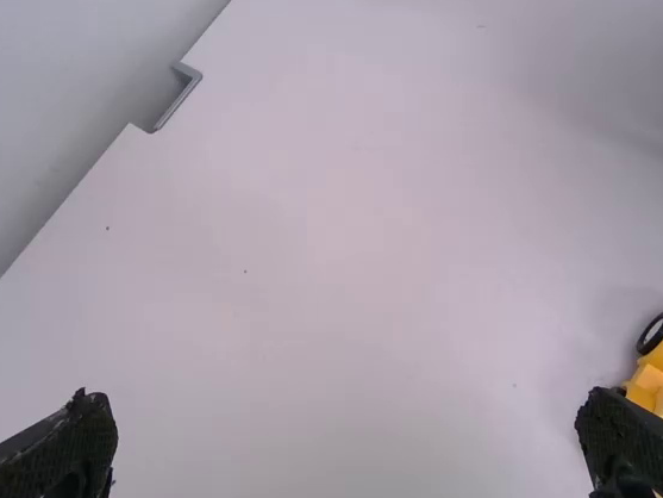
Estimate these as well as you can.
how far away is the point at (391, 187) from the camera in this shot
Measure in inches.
That's 12.2 inches.
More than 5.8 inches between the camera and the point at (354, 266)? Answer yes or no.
yes
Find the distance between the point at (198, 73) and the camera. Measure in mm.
Looks like 383 millimetres.
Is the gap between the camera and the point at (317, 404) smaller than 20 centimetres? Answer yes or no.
no
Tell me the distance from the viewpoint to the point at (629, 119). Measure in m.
About 0.288 metres from the camera.
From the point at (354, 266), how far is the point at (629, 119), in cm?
19.6 centimetres
